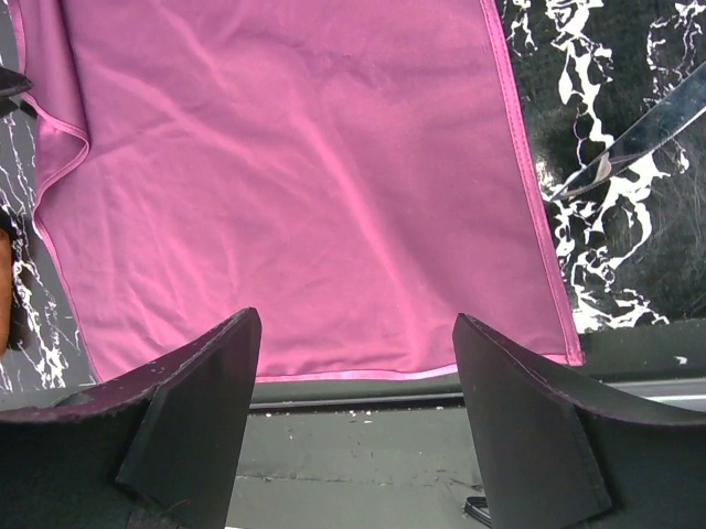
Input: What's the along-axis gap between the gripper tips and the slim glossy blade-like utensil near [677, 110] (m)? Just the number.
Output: 0.12
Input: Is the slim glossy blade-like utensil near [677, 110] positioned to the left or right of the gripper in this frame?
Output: right
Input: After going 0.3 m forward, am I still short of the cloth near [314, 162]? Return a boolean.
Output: False
